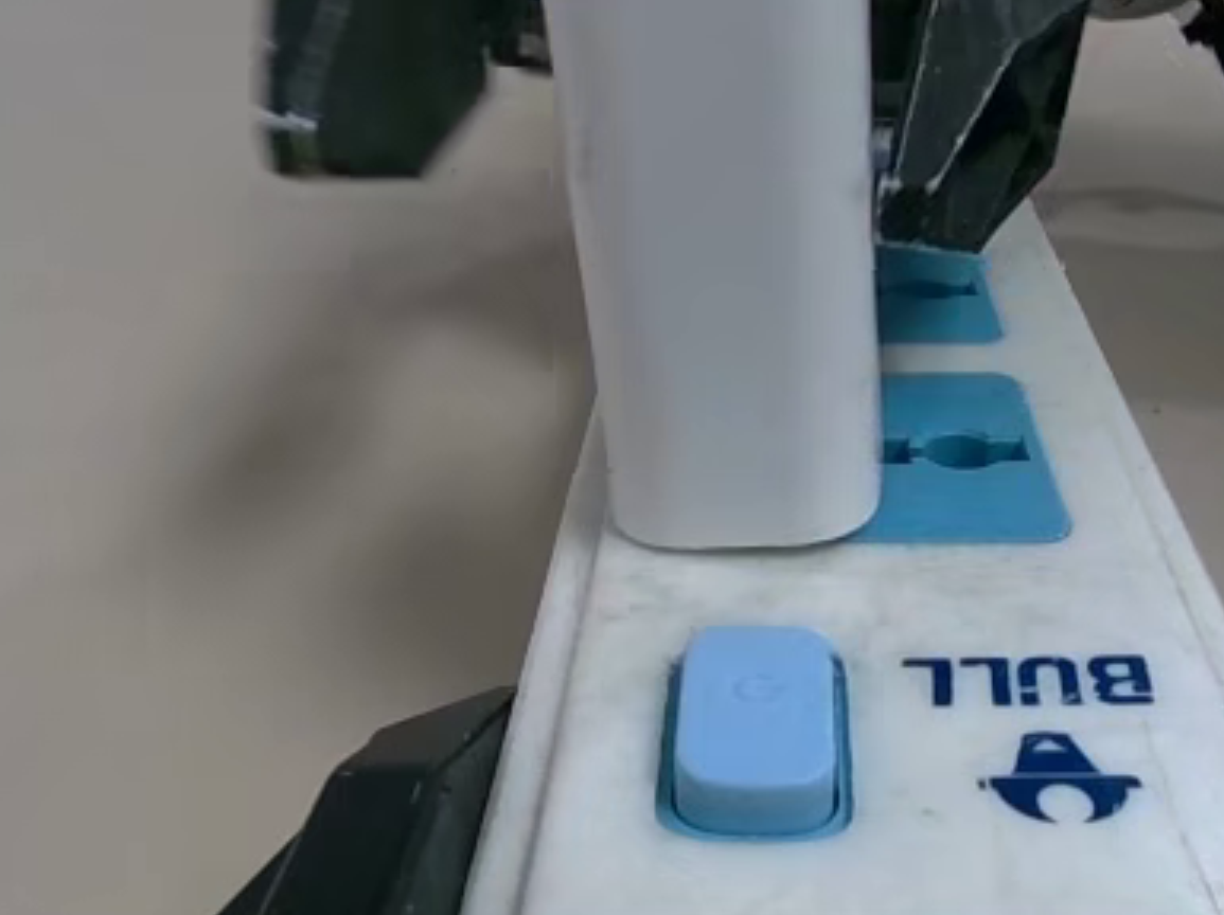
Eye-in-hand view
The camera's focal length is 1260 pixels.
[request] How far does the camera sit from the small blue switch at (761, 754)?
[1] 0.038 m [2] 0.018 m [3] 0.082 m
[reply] 3
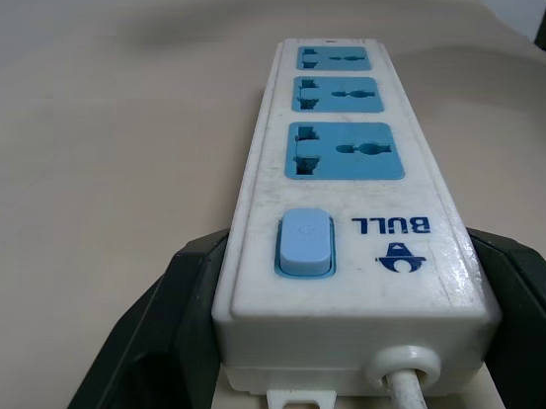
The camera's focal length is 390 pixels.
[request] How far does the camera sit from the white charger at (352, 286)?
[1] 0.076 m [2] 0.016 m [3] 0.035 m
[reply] 1
